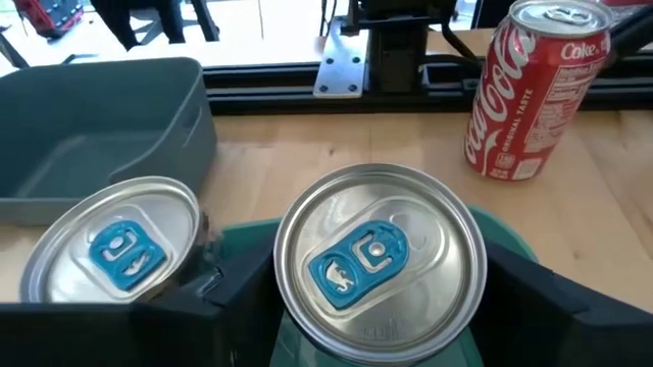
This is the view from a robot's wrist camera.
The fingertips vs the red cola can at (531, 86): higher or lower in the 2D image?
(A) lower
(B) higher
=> A
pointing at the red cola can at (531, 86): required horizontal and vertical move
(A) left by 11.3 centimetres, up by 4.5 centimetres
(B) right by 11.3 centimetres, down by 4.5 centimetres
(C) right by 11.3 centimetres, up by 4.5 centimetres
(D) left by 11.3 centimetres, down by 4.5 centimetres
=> C
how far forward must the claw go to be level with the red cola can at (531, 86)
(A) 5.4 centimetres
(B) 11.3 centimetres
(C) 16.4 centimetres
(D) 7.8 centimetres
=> B
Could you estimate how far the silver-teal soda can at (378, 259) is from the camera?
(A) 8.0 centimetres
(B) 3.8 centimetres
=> A
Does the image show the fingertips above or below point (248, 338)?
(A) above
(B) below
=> A
